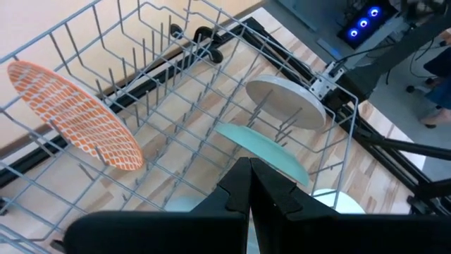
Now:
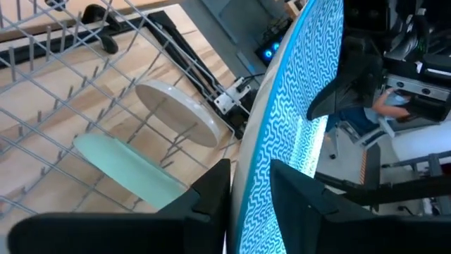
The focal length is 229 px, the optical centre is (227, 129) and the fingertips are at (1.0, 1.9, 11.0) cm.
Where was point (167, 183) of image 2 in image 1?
[291, 155]
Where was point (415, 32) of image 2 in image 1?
out of view
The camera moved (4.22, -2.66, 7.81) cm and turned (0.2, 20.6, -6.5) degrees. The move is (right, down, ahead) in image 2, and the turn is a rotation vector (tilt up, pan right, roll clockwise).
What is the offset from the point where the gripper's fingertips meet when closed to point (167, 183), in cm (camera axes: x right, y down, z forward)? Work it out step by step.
Same point in image 1: (291, 155)
Lens distortion: small
With the camera's turn undone = (291, 155) rotated by (-0.2, -20.6, 6.5) degrees = (204, 157)
Disparity in x = 204 - 167 = 37 px
Pixels from centre = 204 - 227 = -23 px
Depth = (focal length * move right - pixels from centre * move ahead) / disparity = (229 * 4.22 - (-23) * 7.81) / 37 = (966.38 - (-179.63)) / 37 = 1146.01 / 37 = 31.0 cm
Right of the camera ~ -8.3 cm
Down from the camera ~ 7.4 cm
From the fingertips = (right, down, depth) - fingertips = (-8.3, 7.4, 31.0) - (1.0, 1.9, 11.0) = (-9.3, 5.5, 20.0) cm
Is that point where the fingertips would close? no
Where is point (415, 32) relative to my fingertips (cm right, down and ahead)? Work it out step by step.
Same point in image 1: out of view, so can't triangulate
Estimated depth ~ 23.9 cm
Right of the camera ~ 19.9 cm
Down from the camera ~ -10.3 cm
From the fingertips = (right, down, depth) - fingertips = (19.9, -10.3, 23.9) - (1.0, 1.9, 11.0) = (18.9, -12.2, 12.9) cm
Is that point where the fingertips would close? no
